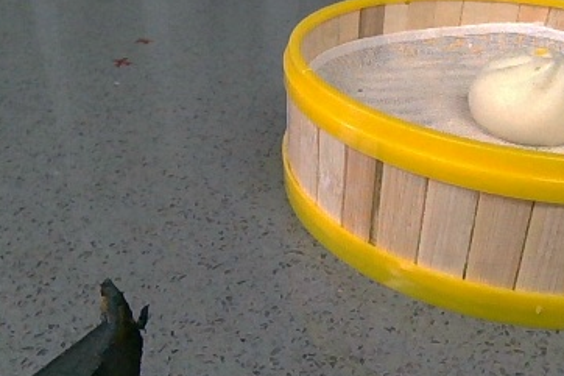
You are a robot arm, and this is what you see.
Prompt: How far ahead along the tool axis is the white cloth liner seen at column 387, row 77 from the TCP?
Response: The white cloth liner seen at column 387, row 77: 257 millimetres.

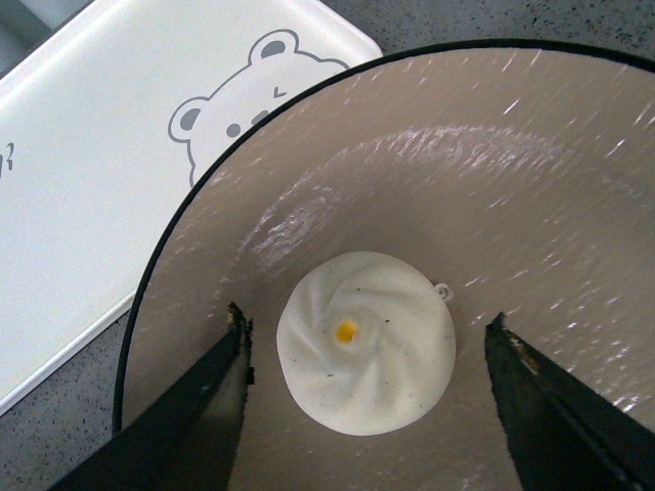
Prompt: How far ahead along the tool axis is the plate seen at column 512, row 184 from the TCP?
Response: The plate seen at column 512, row 184: 61 millimetres.

